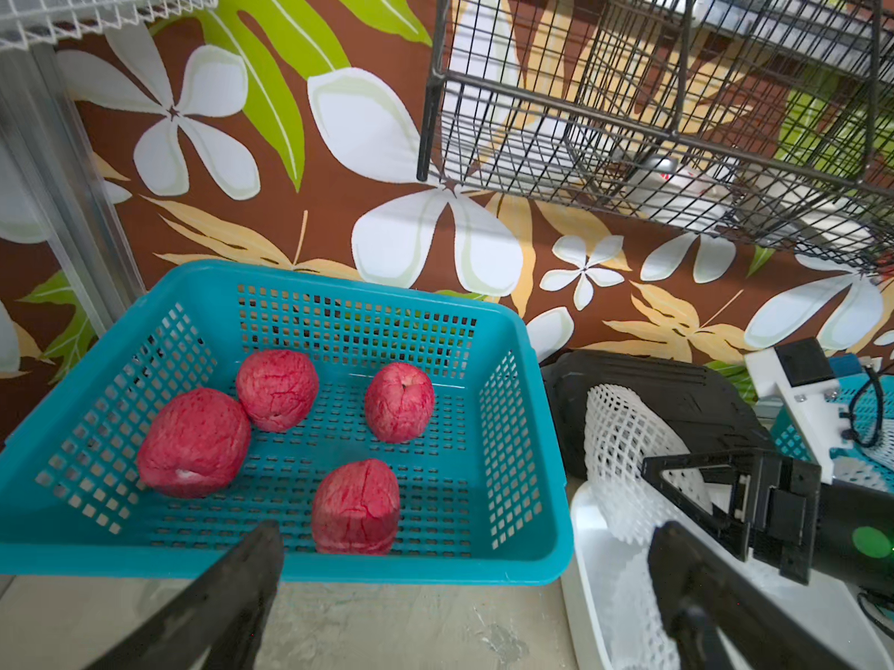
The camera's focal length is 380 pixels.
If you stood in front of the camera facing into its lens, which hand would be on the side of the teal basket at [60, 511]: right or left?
Right
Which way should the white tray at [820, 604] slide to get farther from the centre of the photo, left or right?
Right
